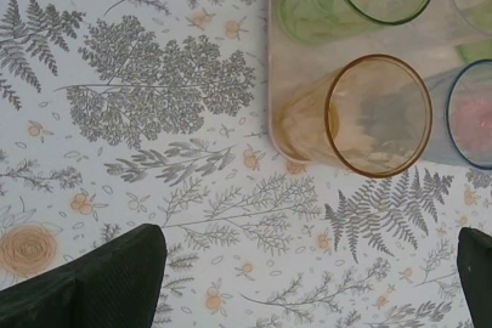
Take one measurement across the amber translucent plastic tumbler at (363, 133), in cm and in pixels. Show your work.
True size: about 8.1 cm
Opposite edges: (329, 74), (388, 176)
Size in the image = sqrt((388 - 329)^2 + (176 - 74)^2) = 118 px
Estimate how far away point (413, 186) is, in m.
0.505
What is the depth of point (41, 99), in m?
0.368
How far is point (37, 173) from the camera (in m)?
0.370
